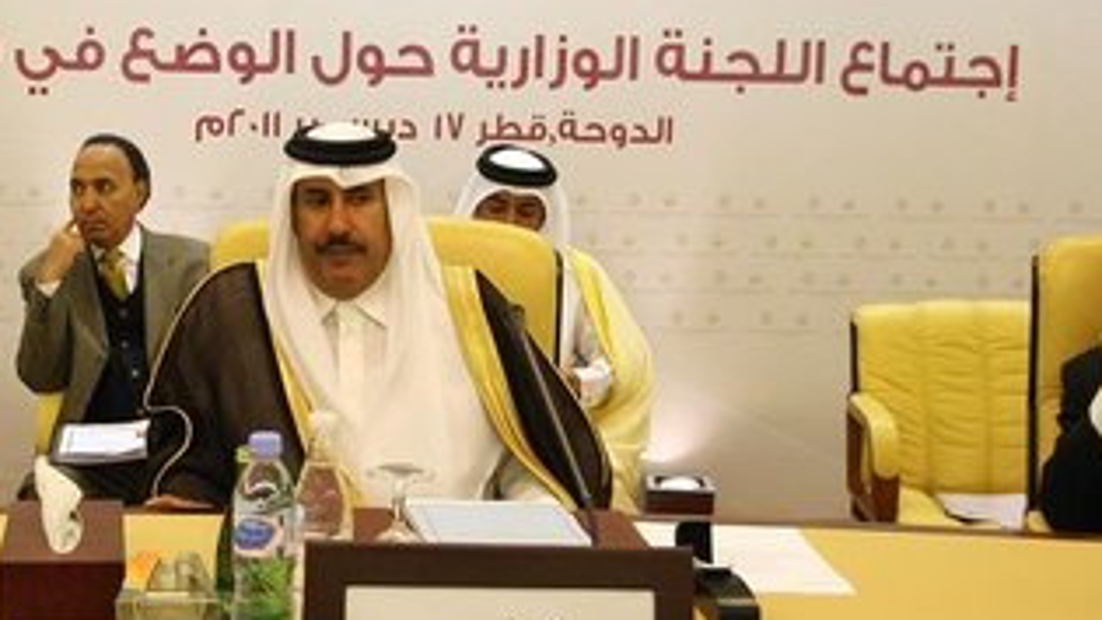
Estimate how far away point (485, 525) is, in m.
2.58
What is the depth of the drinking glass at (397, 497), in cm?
262.9
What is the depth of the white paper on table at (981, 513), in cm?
461.1
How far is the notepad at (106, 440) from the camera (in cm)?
352.1
